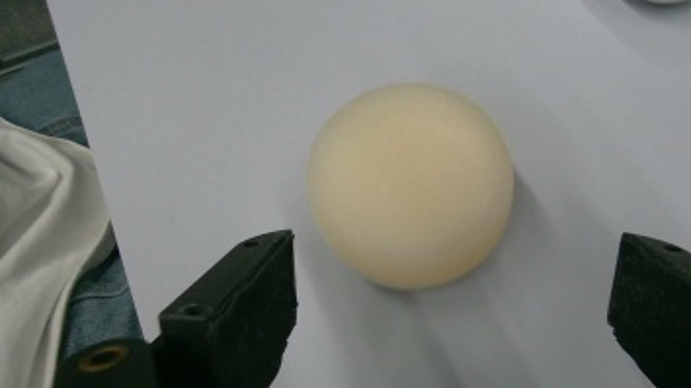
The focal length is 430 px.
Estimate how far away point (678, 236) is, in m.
0.15
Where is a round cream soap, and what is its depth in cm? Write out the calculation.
Location: (410, 168)
Opposite edges: (309, 186), (512, 186)
Span in the image = 512 - 309 = 203 px
Actual span ≈ 6.1 cm
Depth = focal length × actual span / span in the image = 430 × 6.1 / 203 = 12.9 cm
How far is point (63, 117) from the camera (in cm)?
30.5
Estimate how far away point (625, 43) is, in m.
0.18
